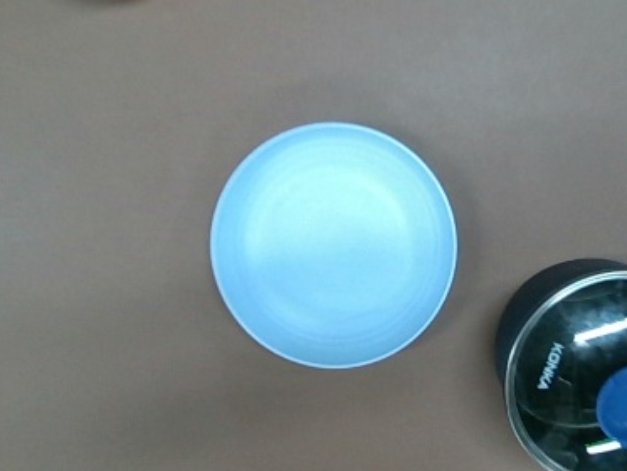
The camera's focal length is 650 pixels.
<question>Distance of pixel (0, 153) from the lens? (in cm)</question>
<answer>Somewhere near 58.4 centimetres.</answer>
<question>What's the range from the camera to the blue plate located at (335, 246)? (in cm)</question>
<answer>It's roughly 55.8 centimetres from the lens.</answer>
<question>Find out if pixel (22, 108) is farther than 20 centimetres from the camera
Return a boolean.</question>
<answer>True</answer>
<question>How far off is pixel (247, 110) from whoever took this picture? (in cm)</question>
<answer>It's roughly 55.7 centimetres from the lens.</answer>
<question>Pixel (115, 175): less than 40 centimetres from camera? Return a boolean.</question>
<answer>False</answer>
